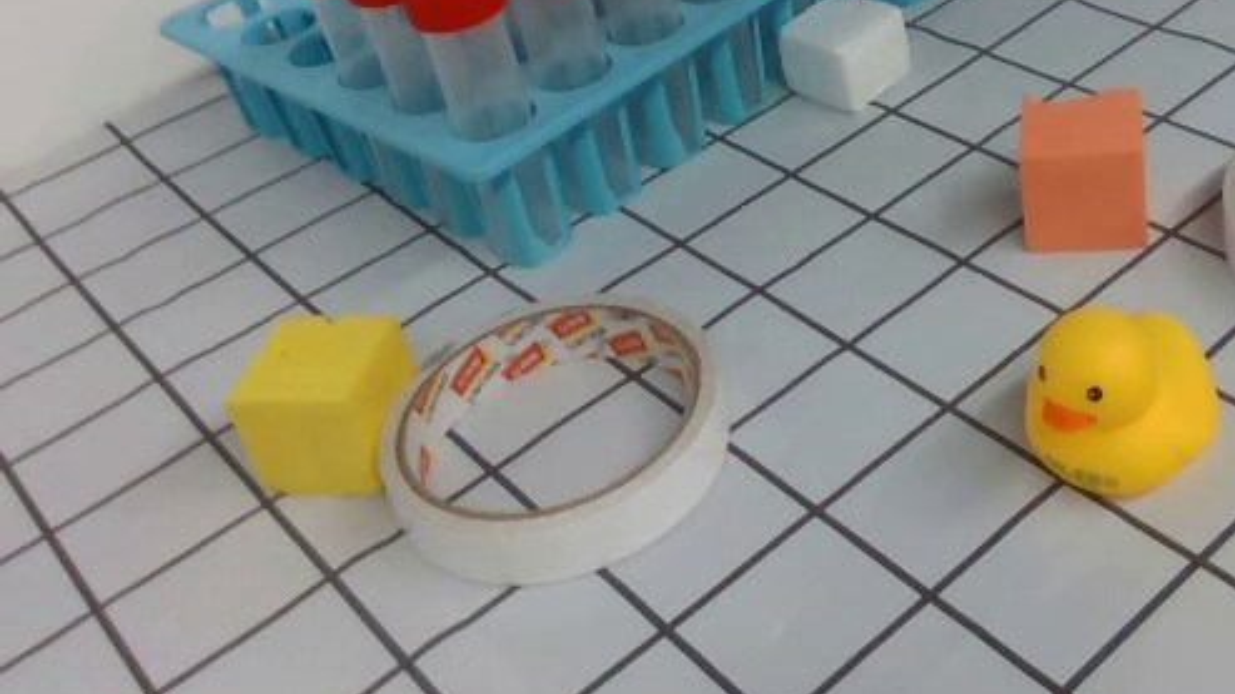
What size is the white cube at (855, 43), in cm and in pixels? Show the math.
True size ~ 4.9 cm
Edge pixels: (792, 86), (901, 14)
Size in the image = sqrt((901 - 792)**2 + (86 - 14)**2) = 131 px
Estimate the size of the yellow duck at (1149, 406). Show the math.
True size ~ 5.0 cm
Edge pixels: (1027, 392), (1219, 414)
Size in the image = sqrt((1219 - 1027)**2 + (414 - 392)**2) = 193 px
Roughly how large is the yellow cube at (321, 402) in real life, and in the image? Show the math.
True size ~ 4.8 cm
Edge pixels: (321, 319), (321, 492)
Size in the image = 492 - 319 = 173 px
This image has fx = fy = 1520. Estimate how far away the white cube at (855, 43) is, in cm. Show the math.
Distance from the camera = focal length * true size / size in the image = 1520 * 4.9 / 131 = 56.9 cm
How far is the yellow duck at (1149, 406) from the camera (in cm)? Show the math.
Distance from the camera = focal length * true size / size in the image = 1520 * 5.0 / 193 = 39.4 cm
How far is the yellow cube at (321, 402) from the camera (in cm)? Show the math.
Distance from the camera = focal length * true size / size in the image = 1520 * 4.8 / 173 = 42.2 cm
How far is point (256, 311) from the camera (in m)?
0.510
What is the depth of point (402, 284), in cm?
51.3
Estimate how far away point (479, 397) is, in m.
0.450
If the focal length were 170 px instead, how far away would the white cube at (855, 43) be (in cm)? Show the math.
Distance from the camera = focal length * true size / size in the image = 170 * 4.9 / 131 = 6.4 cm
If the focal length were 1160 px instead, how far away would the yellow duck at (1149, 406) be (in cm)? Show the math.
Distance from the camera = focal length * true size / size in the image = 1160 * 5.0 / 193 = 30.1 cm
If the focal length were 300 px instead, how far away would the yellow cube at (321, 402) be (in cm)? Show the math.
Distance from the camera = focal length * true size / size in the image = 300 * 4.8 / 173 = 8.3 cm
